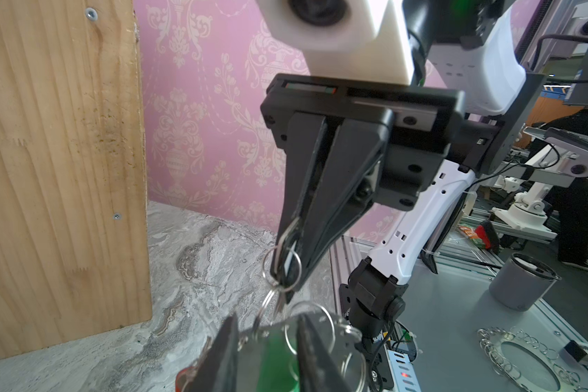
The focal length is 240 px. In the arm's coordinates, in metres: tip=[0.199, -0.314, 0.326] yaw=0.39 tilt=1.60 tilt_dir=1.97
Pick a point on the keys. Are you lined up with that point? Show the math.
Keys: pixel (284, 253)
Where the gripper would land if lowered vertically: below the image
Offset right in the image ≈ 0.005 m
Offset up in the image ≈ 0.023 m
Image right, in the arm's axes = (cos(yaw), sin(yaw)) = (cos(0.39), sin(0.39)) = (0.925, 0.380)
Image up, in the arm's axes = (-sin(yaw), cos(yaw)) = (-0.380, 0.925)
Move = offset right * image right + offset up * image up = 0.005 * (0.925, 0.380) + 0.023 * (-0.380, 0.925) = (-0.004, 0.023) m
New position = tip + move = (0.199, -0.314) + (-0.004, 0.023) = (0.195, -0.291) m
Distance to move = sqrt((-0.004)^2 + 0.023^2) = 0.023 m
Lined up (within 0.02 m)? 0.023 >= 0.02, so no
